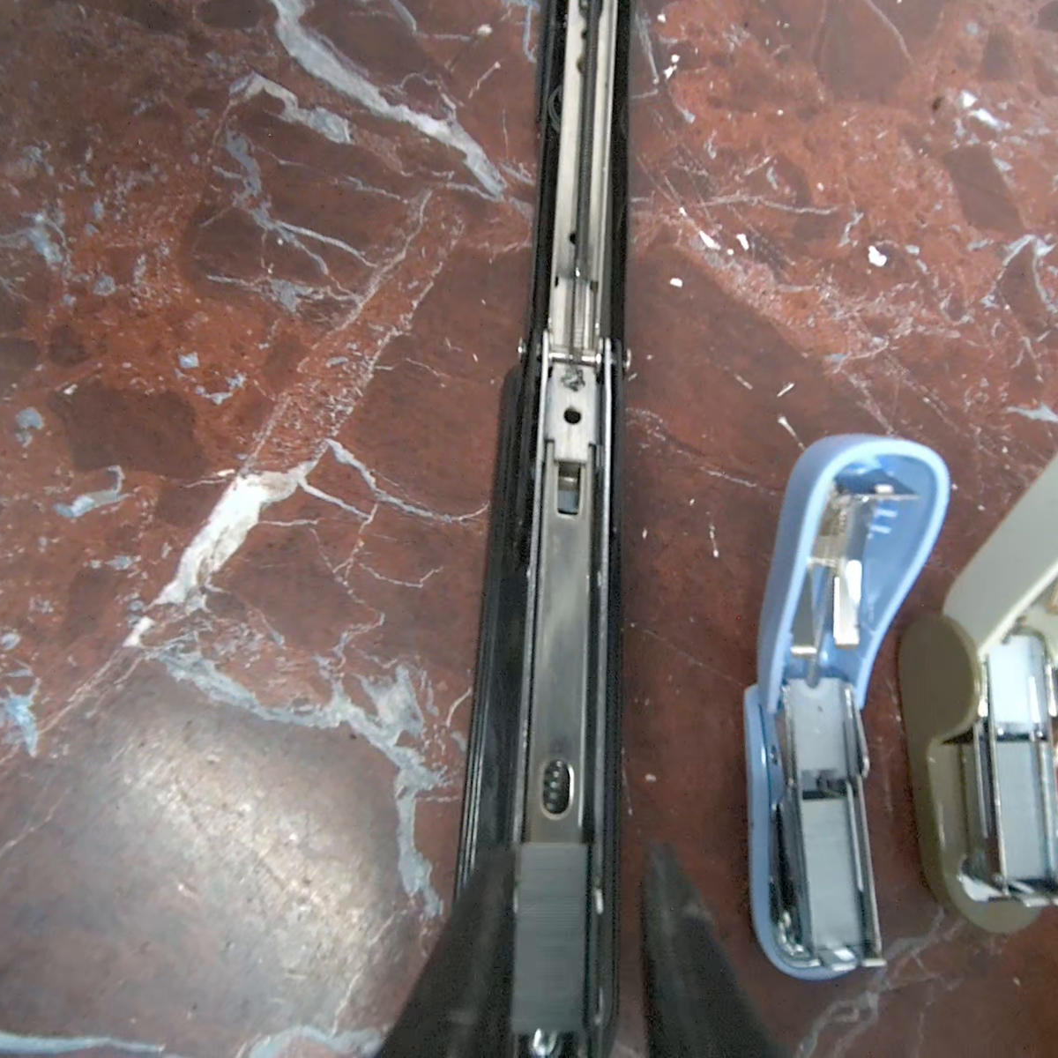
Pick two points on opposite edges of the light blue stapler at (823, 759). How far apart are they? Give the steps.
Real size ~ 10.9 cm
Opposite edges: (793, 975), (869, 436)
Size in the image = sqrt((869 - 793)**2 + (975 - 436)**2) = 544 px
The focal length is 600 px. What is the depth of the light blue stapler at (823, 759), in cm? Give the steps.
Distance = focal length * real size / size in the image = 600 * 10.9 / 544 = 12.0 cm
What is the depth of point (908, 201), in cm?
18.9
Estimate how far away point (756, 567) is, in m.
0.16
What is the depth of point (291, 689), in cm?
13.7
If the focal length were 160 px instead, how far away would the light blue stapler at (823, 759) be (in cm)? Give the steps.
Distance = focal length * real size / size in the image = 160 * 10.9 / 544 = 3.2 cm
